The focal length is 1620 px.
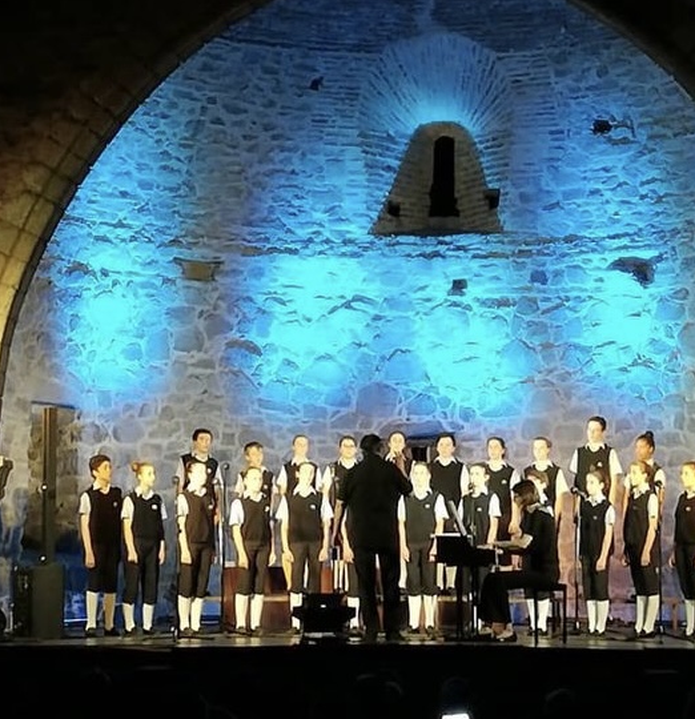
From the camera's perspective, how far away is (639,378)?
1532cm

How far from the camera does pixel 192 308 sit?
1581cm

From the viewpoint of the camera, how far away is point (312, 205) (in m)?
16.1

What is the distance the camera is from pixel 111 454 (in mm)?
15358

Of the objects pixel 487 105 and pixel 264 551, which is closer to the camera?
pixel 264 551

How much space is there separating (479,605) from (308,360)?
4617 millimetres

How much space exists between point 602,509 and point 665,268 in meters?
3.57

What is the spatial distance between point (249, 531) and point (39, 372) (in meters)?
3.19

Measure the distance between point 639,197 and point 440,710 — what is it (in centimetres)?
872

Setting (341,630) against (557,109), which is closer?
(341,630)

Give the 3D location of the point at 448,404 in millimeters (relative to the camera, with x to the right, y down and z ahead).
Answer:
(985, 437, 15907)

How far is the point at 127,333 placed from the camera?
15509mm

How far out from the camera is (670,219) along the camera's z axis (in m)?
15.2

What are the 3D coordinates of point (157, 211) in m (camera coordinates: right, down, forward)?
(-1.82, -1.42, 15.66)

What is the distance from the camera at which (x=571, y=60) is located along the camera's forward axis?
50.1ft

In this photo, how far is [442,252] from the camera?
16.0m

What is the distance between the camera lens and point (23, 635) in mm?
11734

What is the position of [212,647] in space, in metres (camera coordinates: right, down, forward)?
(-0.92, 1.96, 11.13)

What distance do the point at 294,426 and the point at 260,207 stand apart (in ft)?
7.18

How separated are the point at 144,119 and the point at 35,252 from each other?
152 inches

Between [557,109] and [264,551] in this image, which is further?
[557,109]
